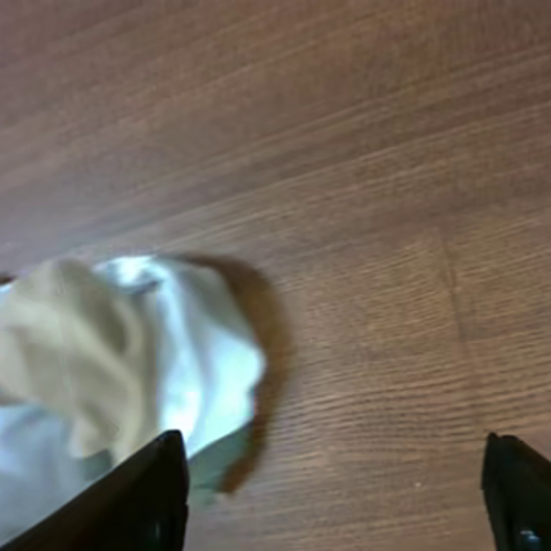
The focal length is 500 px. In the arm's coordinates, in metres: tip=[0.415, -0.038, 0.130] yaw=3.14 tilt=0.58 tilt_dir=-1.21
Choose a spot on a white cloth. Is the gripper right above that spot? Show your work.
White cloth: at (13, 476)
Spot straight below the gripper: (416, 381)
Gap right in the picture ≈ -0.221 m
Gap up in the picture ≈ -0.058 m
Picture right, in the arm's axes = (cos(yaw), sin(yaw)) = (cos(3.14), sin(3.14)) = (-1.000, 0.002)
Picture up, in the arm's axes = (-sin(yaw), cos(yaw)) = (-0.002, -1.000)
Move = gap right * picture right + gap up * picture up = -0.221 * (-1.000, 0.002) + (-0.058) * (-0.002, -1.000) = (0.221, 0.058) m
New position = tip + move = (0.415, -0.038) + (0.221, 0.058) = (0.636, 0.020) m
Distance to move = sqrt(0.221^2 + 0.058^2) = 0.228 m
Lined up (within 0.02 m)? 0.228 >= 0.02, so no
